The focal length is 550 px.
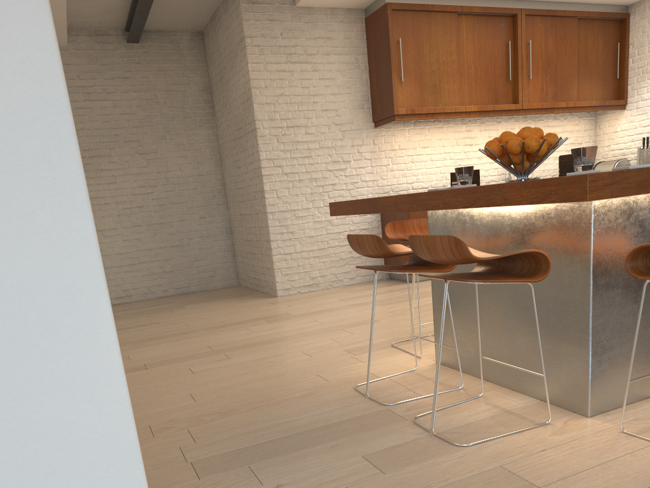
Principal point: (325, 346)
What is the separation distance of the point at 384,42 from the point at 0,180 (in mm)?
5302

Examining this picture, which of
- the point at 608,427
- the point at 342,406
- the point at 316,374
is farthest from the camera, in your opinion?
the point at 316,374

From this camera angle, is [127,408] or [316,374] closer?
[127,408]

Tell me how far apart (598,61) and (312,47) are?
357 cm

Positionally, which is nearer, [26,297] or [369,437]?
[26,297]

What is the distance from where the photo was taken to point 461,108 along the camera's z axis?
5.89 meters

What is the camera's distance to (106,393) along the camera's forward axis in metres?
1.26

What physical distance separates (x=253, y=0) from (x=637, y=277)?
16.1 ft

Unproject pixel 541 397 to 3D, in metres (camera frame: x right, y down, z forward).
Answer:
(0.93, 0.22, 2.38)

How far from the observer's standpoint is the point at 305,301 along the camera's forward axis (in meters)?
5.51

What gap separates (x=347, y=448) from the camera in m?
2.13

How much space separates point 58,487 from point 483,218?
2019 millimetres

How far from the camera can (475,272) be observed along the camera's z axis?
212 centimetres

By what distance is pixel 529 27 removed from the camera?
6083 mm

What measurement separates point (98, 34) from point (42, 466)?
6442 millimetres

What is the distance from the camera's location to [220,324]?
482cm

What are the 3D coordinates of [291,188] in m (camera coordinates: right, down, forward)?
(-0.35, -1.65, 5.76)

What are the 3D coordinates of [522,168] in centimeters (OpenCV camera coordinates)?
(85, -77, 238)

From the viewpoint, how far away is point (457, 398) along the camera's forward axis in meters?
2.51

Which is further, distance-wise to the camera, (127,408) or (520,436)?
(520,436)

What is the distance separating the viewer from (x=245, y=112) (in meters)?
5.71

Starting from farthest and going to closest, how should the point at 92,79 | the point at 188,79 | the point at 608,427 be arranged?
the point at 188,79
the point at 92,79
the point at 608,427

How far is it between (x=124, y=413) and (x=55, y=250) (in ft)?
1.28
